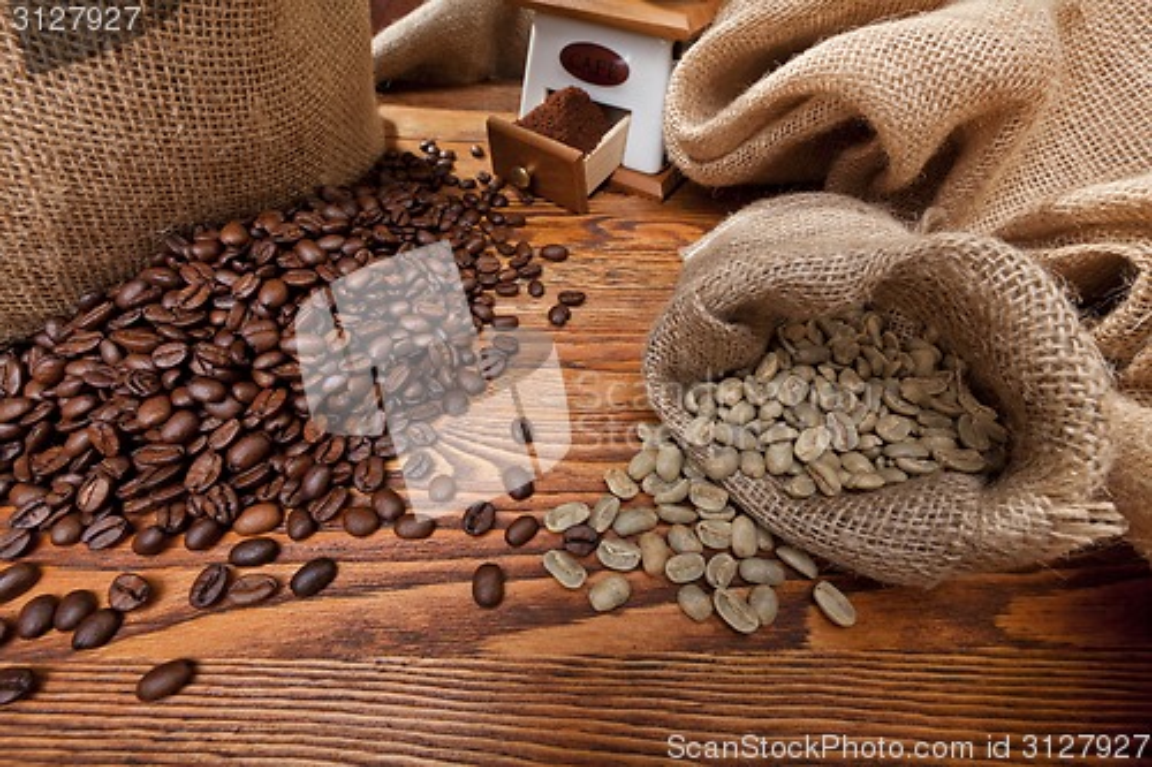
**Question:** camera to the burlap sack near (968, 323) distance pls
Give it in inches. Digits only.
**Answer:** 9.6

